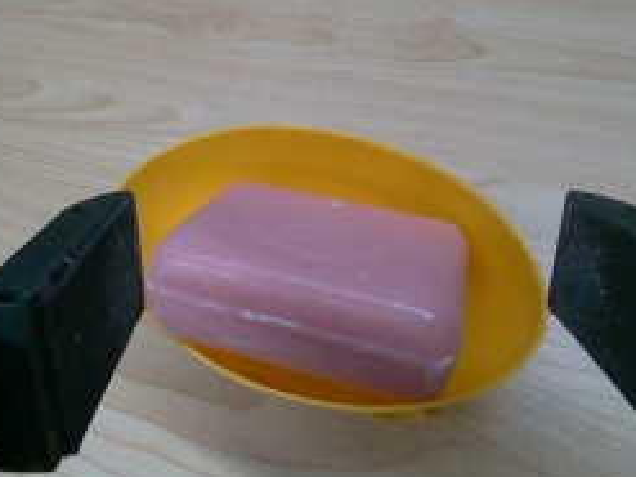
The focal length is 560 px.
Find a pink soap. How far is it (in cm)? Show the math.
Position in the image: (307, 282)
Opposite edges: (162, 240), (460, 320)
Size in pixels = √((460 − 162)² + (320 − 240)²) = 309 px
Physical size ≈ 7.5 cm
Depth = focal length × physical size ÷ size in pixels = 560 × 7.5 ÷ 309 = 13.6 cm
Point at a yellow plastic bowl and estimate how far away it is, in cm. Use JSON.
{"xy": [318, 161], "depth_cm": 17.4}
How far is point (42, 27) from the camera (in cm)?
31.3
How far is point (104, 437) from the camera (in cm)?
19.7
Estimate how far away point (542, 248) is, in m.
0.20
